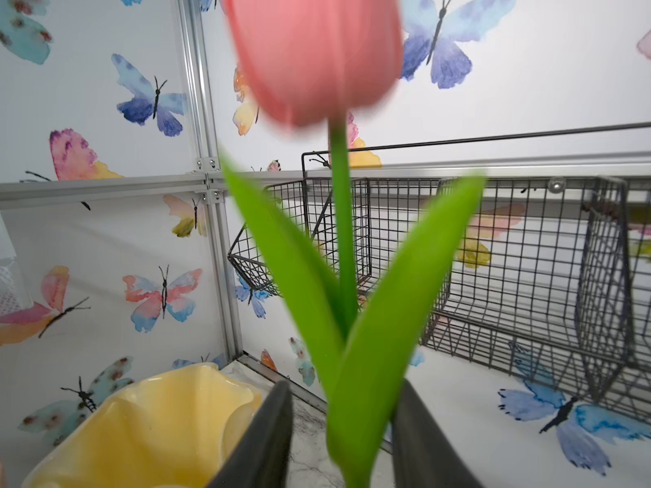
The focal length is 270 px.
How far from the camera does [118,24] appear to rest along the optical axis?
0.458 metres

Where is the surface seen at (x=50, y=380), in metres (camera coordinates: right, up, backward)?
(-0.439, -0.203, -0.451)

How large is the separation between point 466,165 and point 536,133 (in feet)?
0.225

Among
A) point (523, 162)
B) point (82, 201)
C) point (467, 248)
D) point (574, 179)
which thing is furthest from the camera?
point (82, 201)

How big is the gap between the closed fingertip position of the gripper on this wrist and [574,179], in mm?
272

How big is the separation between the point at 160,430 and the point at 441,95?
43.7cm

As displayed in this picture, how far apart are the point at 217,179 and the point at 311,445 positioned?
0.482 metres

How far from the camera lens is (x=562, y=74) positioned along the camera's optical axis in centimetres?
25.0

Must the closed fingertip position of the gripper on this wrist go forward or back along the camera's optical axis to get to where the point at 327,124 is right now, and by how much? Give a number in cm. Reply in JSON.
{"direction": "back", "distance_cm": 1.7}

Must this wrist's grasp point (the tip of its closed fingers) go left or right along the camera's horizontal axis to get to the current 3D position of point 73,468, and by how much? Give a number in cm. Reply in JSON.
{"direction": "left", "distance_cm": 17.7}

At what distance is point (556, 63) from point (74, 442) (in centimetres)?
49.9

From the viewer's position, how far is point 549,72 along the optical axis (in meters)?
0.255

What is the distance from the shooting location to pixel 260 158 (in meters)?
0.515

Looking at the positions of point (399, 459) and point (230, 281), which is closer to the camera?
point (399, 459)

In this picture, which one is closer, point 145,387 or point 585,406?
point 145,387

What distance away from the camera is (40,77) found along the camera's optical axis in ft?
1.321

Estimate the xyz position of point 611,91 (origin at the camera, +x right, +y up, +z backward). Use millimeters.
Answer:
(254, 127, -233)

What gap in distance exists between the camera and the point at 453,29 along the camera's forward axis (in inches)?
11.61

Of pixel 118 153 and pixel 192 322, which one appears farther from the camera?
pixel 192 322

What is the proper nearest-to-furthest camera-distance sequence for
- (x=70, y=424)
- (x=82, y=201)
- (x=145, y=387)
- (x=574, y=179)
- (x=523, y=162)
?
(x=574, y=179)
(x=145, y=387)
(x=523, y=162)
(x=82, y=201)
(x=70, y=424)

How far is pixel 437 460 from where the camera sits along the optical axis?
62mm

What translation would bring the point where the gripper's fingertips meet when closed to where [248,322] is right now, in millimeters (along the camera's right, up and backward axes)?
(-182, -121, -550)

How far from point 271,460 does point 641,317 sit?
1.182 feet

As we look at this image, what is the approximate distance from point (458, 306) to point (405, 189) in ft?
0.515

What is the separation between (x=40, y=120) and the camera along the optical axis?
0.409 meters

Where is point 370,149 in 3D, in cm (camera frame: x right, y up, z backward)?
(6.4, 12.4, -38.0)

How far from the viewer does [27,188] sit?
0.370m
